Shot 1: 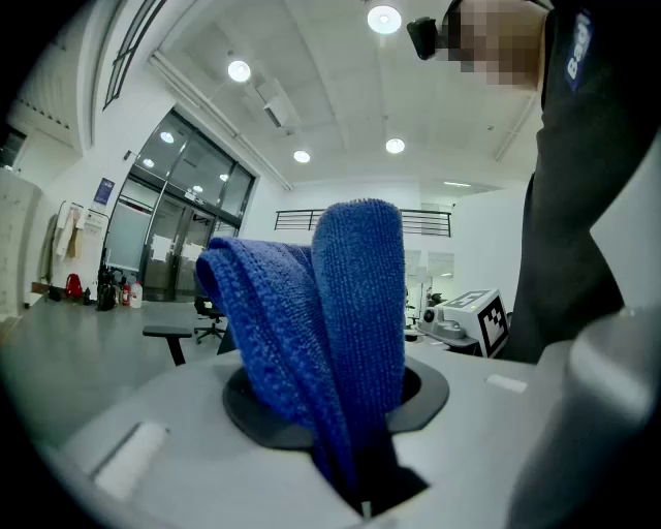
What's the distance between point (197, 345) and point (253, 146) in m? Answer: 4.96
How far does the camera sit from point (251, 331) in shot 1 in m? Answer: 0.10
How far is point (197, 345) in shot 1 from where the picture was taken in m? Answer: 1.55
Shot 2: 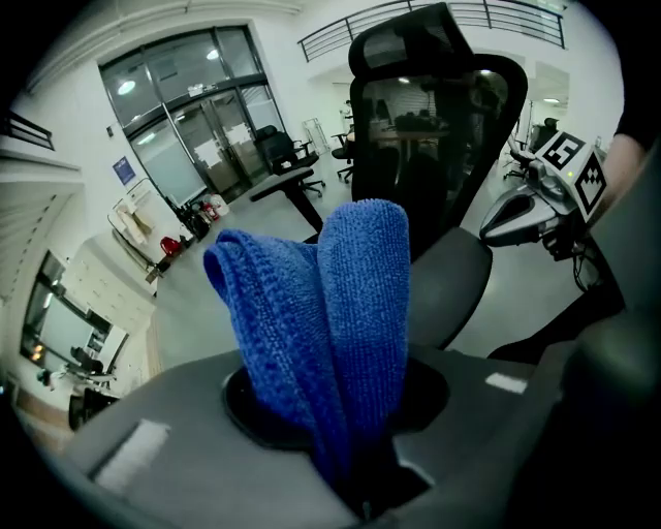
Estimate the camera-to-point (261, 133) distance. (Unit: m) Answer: 1.71
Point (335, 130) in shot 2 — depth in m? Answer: 4.38
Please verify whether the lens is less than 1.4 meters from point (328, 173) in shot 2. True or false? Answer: False.
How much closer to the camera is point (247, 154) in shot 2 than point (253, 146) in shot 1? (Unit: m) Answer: 0.66
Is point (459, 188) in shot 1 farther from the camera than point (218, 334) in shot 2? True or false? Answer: True.
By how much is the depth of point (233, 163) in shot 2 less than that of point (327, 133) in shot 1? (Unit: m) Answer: 0.99
